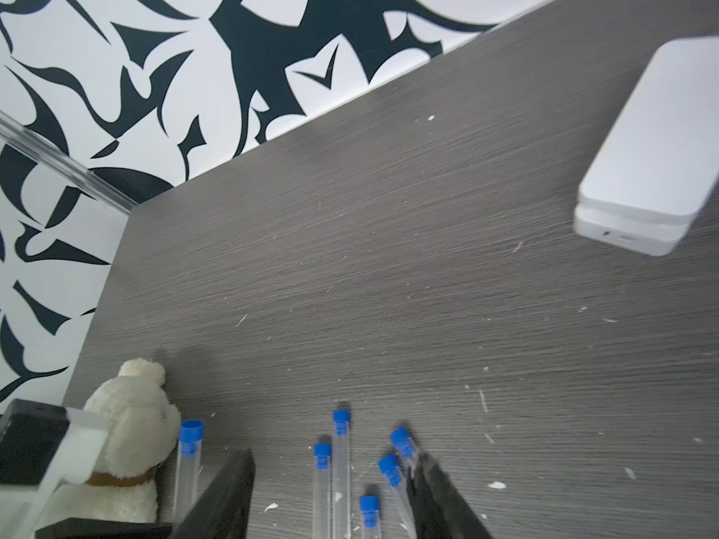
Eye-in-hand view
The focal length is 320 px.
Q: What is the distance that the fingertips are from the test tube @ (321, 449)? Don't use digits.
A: Nine inches
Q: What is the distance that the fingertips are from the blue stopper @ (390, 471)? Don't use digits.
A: Eight inches
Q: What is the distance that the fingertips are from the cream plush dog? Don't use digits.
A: Fifteen inches
